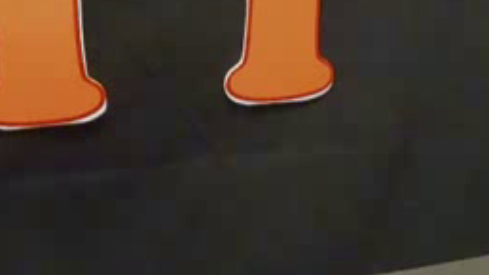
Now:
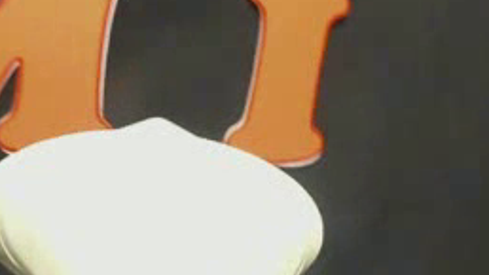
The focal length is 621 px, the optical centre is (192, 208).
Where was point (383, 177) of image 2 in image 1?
[403, 101]
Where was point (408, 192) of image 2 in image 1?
[435, 121]
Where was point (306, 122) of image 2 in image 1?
[311, 53]
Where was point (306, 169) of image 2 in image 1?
[315, 103]
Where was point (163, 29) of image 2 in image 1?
out of view
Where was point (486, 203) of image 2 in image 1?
out of view
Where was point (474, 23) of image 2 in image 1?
out of view
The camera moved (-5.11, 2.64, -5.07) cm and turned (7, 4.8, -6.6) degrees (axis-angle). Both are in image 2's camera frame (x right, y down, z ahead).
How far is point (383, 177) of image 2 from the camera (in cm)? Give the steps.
Match in image 1: (403, 101)
Lens distortion: too large to triangulate
Depth by eye ≈ 93.0 cm
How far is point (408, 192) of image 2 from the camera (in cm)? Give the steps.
Match in image 1: (435, 121)
Lens distortion: too large to triangulate
Depth by eye ≈ 95.3 cm
